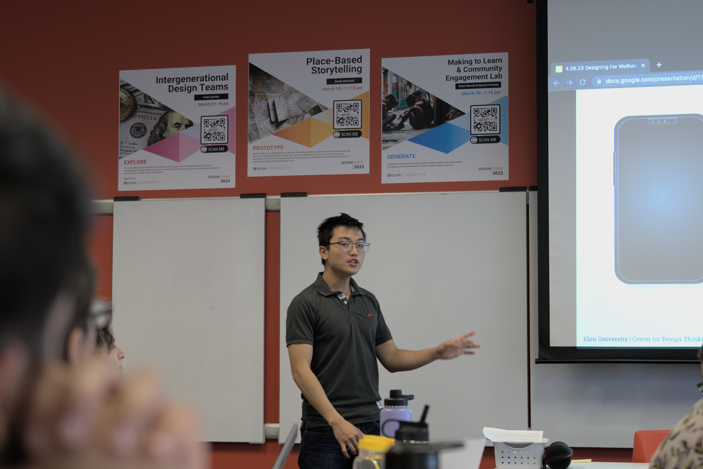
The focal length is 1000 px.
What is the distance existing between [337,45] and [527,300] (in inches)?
62.4

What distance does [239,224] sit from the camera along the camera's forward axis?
16.6ft

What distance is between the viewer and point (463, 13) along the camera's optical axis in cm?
497

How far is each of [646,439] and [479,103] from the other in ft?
6.07

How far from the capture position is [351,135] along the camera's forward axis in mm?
5048

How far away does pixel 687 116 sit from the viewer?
15.1 feet

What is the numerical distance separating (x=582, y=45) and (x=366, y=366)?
5.94ft

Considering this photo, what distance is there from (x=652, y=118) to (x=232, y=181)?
6.77 ft

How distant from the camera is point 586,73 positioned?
4702mm

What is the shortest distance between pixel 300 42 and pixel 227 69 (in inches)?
15.9

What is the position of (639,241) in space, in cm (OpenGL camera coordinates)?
(131, -3, -461)

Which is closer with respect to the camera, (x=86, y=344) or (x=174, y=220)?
(x=86, y=344)

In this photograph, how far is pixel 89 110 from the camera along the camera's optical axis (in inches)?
210

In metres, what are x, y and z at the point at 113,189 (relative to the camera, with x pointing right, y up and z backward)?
(-1.27, 0.24, -5.29)

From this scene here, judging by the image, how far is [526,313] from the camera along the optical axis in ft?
15.7

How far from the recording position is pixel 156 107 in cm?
524

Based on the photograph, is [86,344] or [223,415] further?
[223,415]

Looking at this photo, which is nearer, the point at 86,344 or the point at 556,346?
the point at 86,344

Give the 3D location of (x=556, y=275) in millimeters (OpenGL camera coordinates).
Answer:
(944, -192, -4660)

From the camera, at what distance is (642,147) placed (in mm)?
4643

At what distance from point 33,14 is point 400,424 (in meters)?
4.15
